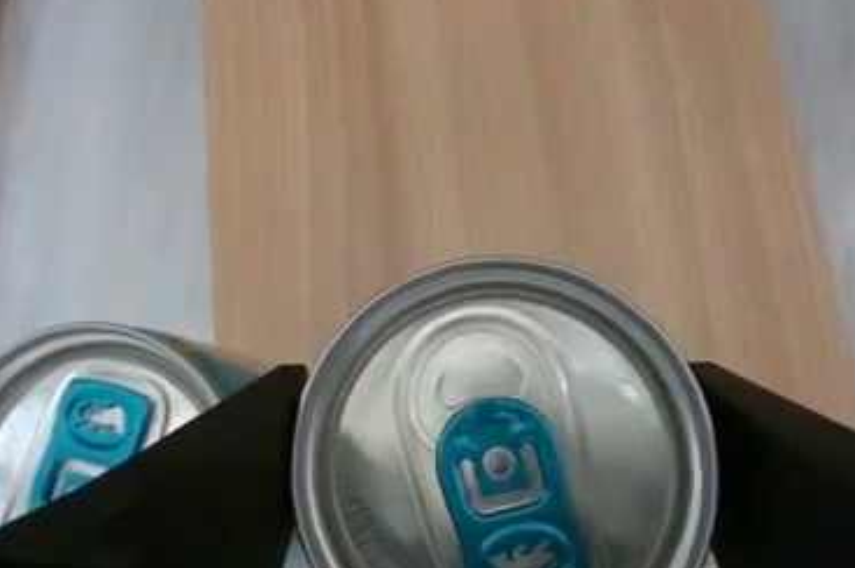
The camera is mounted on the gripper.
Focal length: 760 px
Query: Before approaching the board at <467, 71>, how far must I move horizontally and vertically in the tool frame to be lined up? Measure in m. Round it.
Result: You'd move 0.01 metres to the right and 0.03 metres up.
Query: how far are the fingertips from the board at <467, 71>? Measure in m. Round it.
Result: I estimate 0.17 metres.
